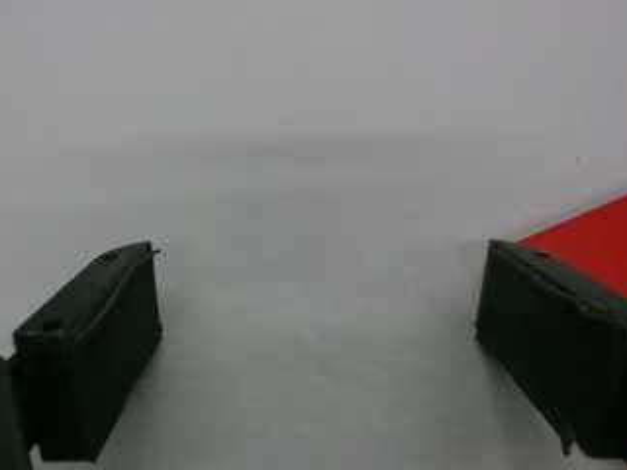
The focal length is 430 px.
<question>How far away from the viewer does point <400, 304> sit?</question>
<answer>about 4.2 inches</answer>
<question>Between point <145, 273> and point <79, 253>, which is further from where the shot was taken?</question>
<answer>point <79, 253></answer>
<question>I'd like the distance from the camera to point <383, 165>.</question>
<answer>about 5.1 inches</answer>
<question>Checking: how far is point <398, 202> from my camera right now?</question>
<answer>about 4.8 inches</answer>
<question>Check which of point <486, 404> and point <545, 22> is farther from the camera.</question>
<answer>point <545, 22></answer>
